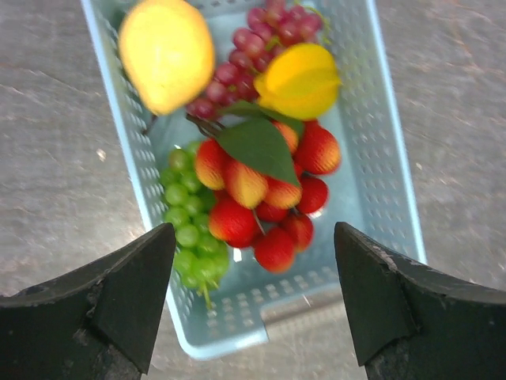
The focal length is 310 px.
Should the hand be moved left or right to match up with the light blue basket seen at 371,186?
Confirmed: right.
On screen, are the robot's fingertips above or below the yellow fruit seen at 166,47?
The robot's fingertips appear below the yellow fruit seen at 166,47 in the shot.
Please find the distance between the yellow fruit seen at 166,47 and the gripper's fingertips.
About 15.9 cm from the yellow fruit seen at 166,47.
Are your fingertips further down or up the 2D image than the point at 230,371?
In the 2D image, the fingertips appear further up.
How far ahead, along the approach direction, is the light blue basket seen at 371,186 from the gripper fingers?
Roughly 10.8 cm.
